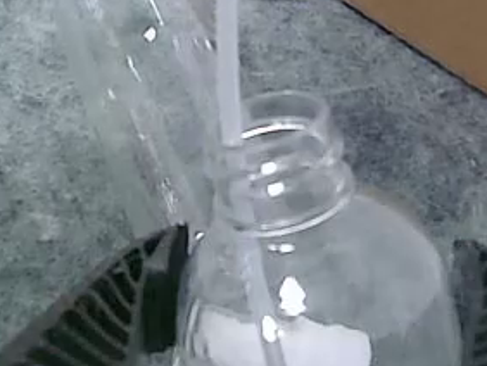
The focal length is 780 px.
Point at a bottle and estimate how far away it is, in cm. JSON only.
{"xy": [130, 9], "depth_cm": 23.9}
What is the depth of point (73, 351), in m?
0.094
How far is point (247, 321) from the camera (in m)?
0.121
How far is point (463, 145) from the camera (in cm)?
23.7
